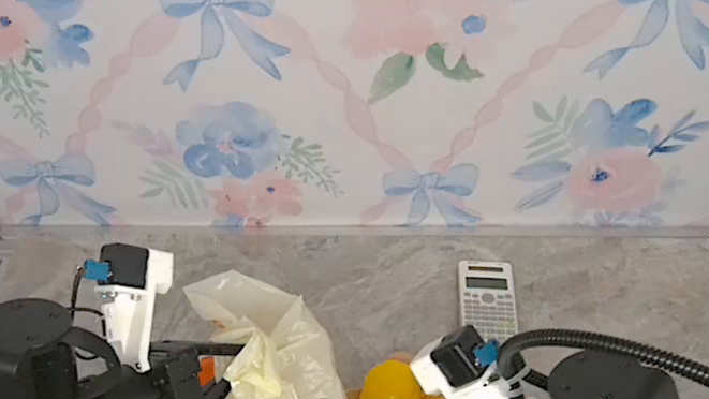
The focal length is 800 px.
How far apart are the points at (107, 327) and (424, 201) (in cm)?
76.4
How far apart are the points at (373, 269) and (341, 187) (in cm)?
13.8
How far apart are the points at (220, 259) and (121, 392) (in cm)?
67.2
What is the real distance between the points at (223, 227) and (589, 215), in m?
0.58
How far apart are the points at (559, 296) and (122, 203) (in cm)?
67.9
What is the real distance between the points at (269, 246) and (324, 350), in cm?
58.9
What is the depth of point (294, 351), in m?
0.67
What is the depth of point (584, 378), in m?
0.49
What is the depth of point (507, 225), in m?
1.30
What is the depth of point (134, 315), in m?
0.59
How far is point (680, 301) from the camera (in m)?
1.17
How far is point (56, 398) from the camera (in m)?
0.51
